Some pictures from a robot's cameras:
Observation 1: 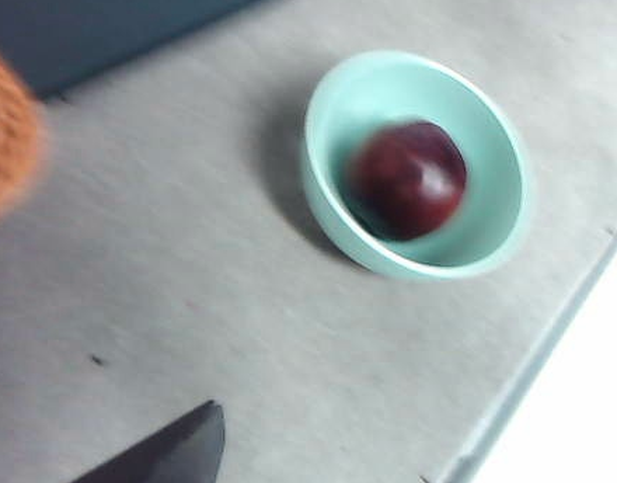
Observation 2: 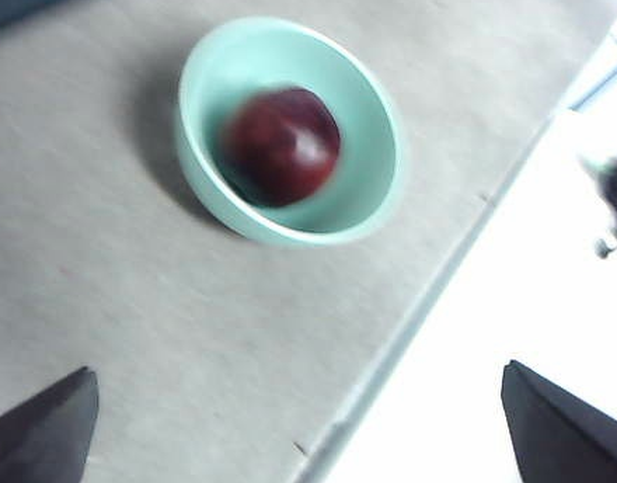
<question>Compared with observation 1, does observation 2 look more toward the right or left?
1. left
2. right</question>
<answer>2</answer>
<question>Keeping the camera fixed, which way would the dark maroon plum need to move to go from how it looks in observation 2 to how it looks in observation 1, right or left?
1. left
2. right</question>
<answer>2</answer>
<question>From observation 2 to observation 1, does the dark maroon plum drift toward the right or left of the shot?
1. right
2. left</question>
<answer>1</answer>
